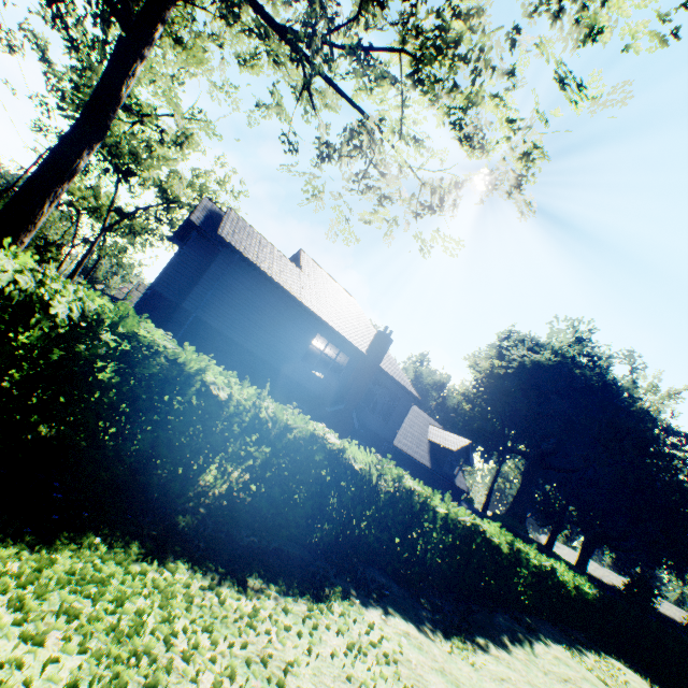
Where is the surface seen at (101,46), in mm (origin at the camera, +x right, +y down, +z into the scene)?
(-4724, -5792, 6703)

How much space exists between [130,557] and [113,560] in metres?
0.24

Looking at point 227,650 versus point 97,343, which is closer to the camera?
point 227,650

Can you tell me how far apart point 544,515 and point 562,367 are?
102 ft

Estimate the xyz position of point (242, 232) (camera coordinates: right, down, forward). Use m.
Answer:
(-5.03, -5.51, 17.03)

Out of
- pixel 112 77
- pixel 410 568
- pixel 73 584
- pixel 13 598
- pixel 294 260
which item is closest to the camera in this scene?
pixel 13 598

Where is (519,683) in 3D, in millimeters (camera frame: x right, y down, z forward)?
(3802, 7337, 7441)

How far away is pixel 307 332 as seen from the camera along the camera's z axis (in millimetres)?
18219

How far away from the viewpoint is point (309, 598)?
545 cm

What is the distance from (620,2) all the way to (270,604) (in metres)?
8.49

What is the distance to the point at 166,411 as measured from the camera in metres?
5.66

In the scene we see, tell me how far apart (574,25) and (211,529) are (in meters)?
11.4

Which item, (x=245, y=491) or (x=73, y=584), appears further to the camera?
(x=245, y=491)

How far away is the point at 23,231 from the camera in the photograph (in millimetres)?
5848

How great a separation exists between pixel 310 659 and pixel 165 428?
3850mm

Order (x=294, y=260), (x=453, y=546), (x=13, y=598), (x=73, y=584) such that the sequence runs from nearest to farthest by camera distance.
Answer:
(x=13, y=598) → (x=73, y=584) → (x=453, y=546) → (x=294, y=260)

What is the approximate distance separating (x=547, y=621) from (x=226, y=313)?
19.7 m

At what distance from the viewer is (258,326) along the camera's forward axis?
16.7 meters

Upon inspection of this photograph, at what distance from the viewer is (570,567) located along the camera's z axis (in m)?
33.3

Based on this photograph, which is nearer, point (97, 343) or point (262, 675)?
point (262, 675)

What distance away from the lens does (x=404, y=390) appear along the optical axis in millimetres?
22531

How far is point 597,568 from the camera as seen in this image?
5941 centimetres

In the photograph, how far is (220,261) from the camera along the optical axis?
15359 millimetres
